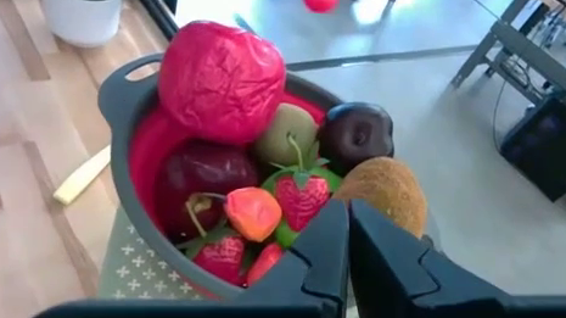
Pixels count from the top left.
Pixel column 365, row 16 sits 3.18 m from the camera.
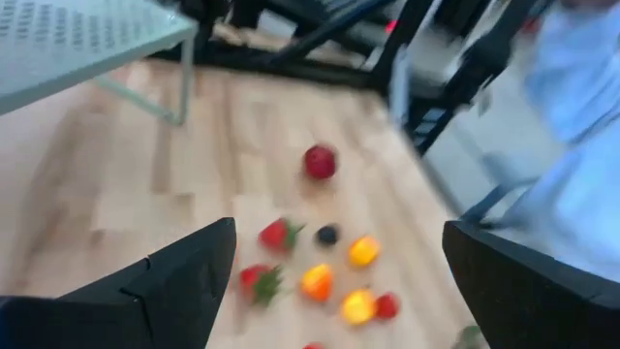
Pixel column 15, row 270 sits 0.25 m from the camera.
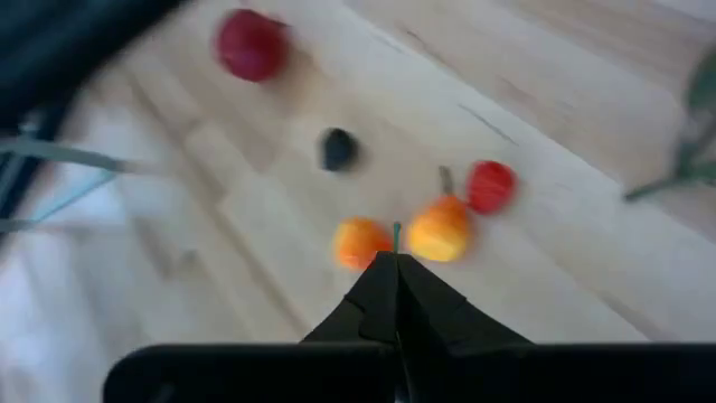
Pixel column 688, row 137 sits 0.15 m from the camera.
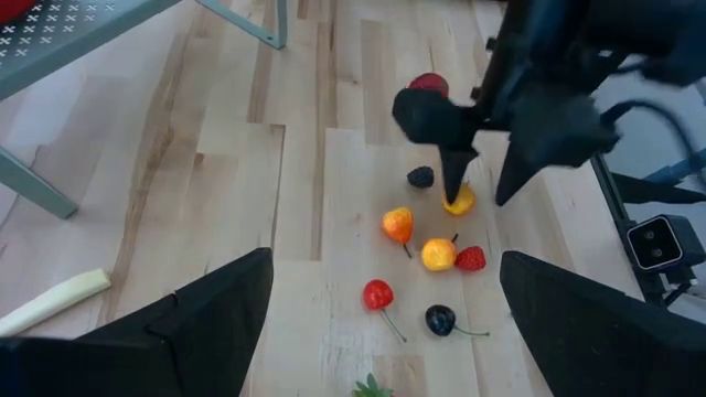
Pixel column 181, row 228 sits 0.32 m from the camera.
